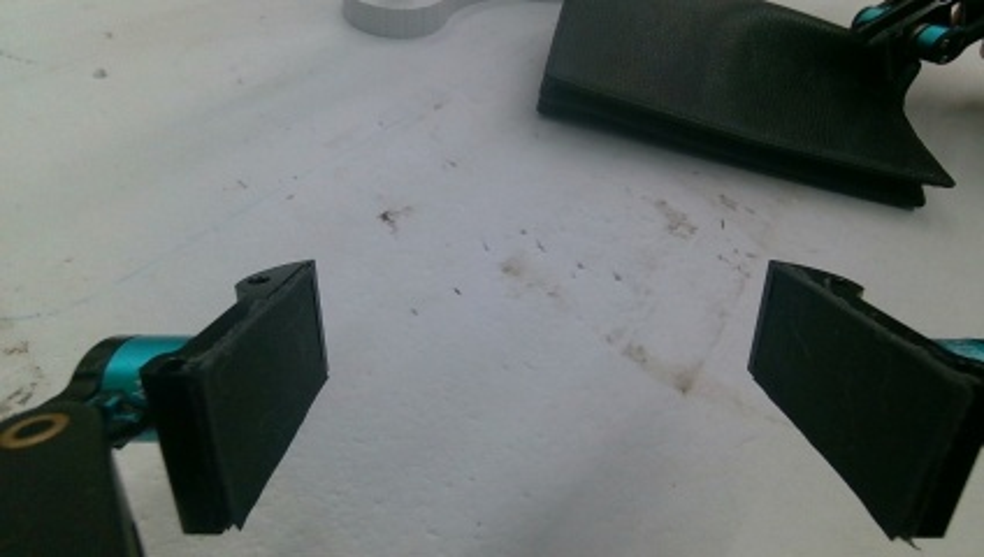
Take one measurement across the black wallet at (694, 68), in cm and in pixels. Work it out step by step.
True span ≈ 17.9 cm
Opposite edges: (558, 32), (910, 125)
Span in the image = √((910 - 558)² + (125 - 32)²) = 364 px
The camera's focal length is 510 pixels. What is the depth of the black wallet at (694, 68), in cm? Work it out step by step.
Depth = focal length · true span / span in the image = 510 · 17.9 / 364 = 25.1 cm
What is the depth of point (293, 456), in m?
0.133
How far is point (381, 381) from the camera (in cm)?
14.9
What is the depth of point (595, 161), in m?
0.226
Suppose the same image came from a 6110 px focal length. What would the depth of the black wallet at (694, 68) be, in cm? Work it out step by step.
Depth = focal length · true span / span in the image = 6110 · 17.9 / 364 = 300.5 cm
